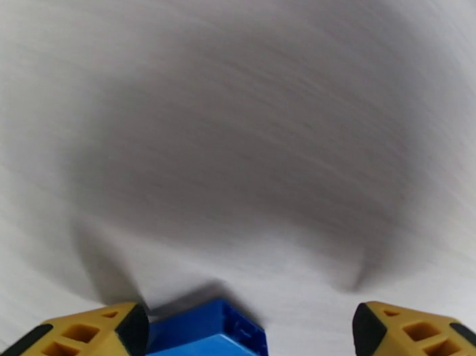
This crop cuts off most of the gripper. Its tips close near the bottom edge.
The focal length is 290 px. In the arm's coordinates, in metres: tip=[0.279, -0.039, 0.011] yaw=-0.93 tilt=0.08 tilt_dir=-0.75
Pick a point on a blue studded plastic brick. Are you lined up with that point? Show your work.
Blue studded plastic brick: pixel (209, 342)
Where the gripper would land: (247, 327)
Error right in the picture: about -0.013 m
Error up in the picture: about 0.004 m
Picture right, in the arm's axes = (cos(yaw), sin(yaw)) = (cos(-0.93), sin(-0.93)) = (0.598, -0.802)
Picture up, in the arm's axes = (-sin(yaw), cos(yaw)) = (0.802, 0.598)
Move = error right * picture right + error up * picture up = -0.013 * (0.598, -0.802) + 0.004 * (0.802, 0.598) = (-0.005, 0.013) m
Goal = tip + move = (0.279, -0.039) + (-0.005, 0.013) = (0.274, -0.026) m
Length of the move = sqrt((-0.005)^2 + 0.013^2) = 0.014 m
Lined up (within 0.02 m)? 0.014 < 0.02, so yes
